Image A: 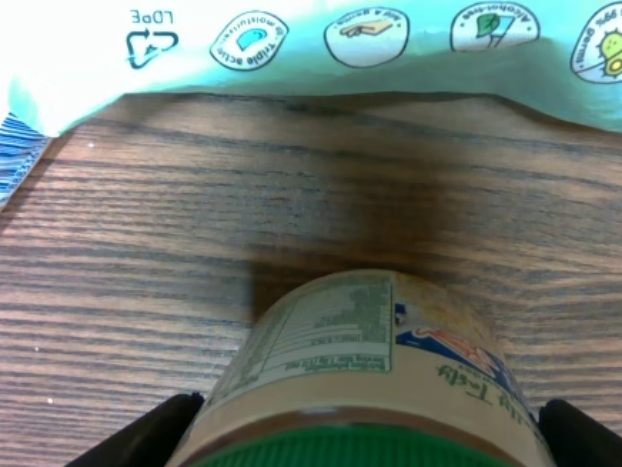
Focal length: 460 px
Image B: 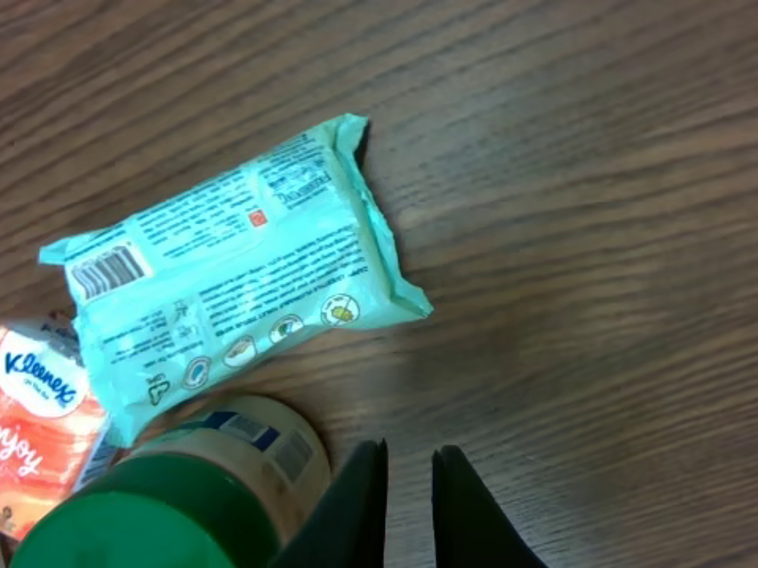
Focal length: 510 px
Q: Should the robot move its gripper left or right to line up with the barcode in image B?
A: left
